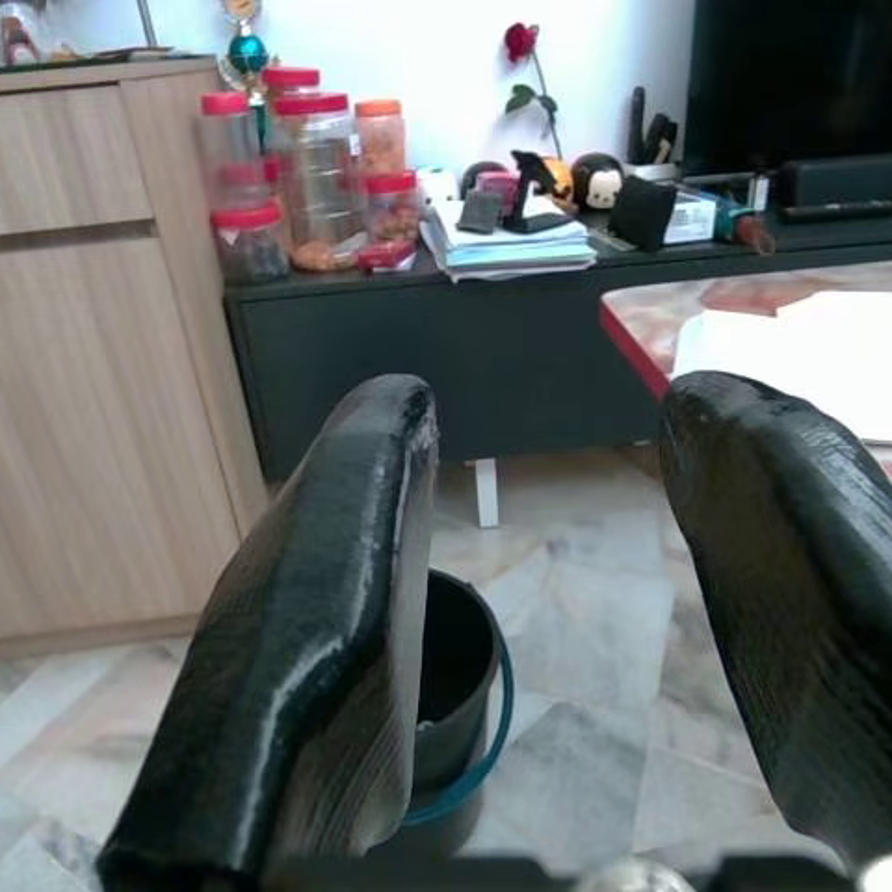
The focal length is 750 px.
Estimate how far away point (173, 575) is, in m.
1.113
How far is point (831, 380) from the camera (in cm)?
32.0
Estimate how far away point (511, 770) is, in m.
0.967
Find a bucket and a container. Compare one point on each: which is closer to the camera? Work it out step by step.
Bucket: at (465, 623), depth ~ 90.0 cm
Container: at (378, 119), depth ~ 118.4 cm
Compare the depths: 90.0 < 118.4
Answer: bucket
